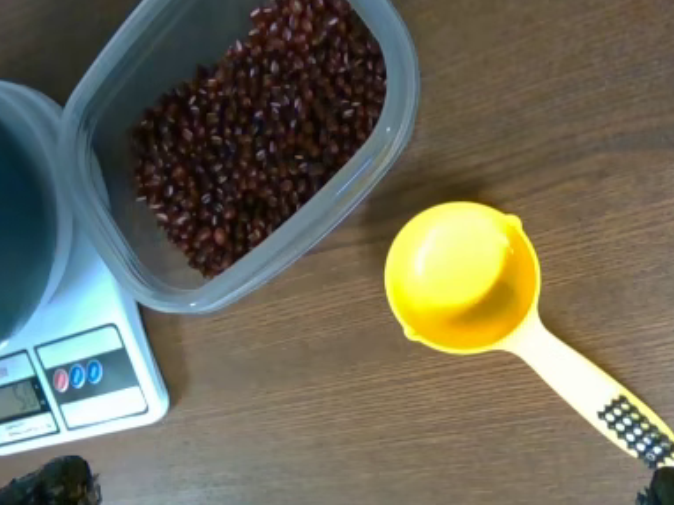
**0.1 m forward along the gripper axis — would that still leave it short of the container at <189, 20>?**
yep

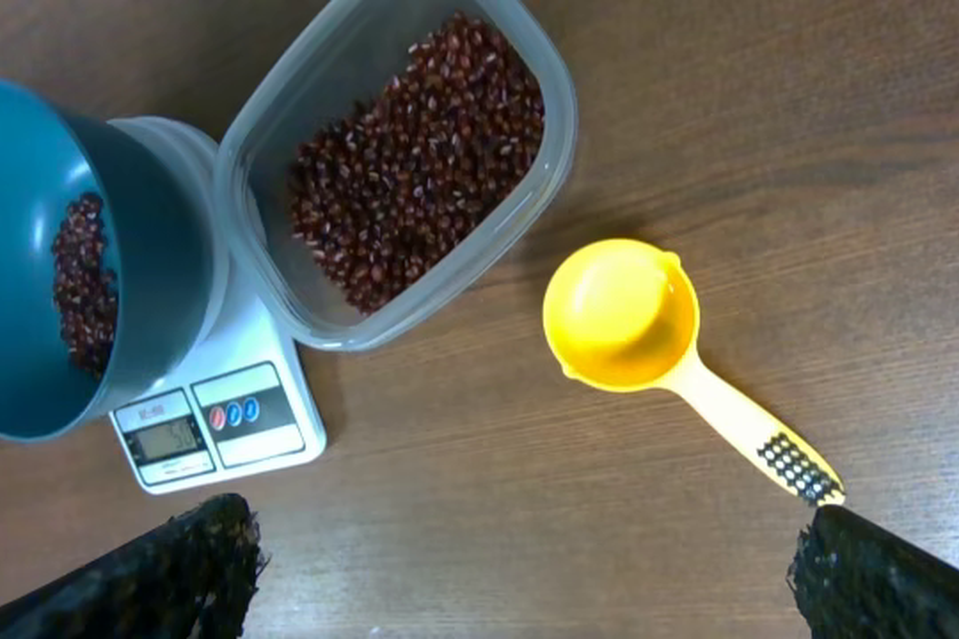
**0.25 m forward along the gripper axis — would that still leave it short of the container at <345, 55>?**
nope

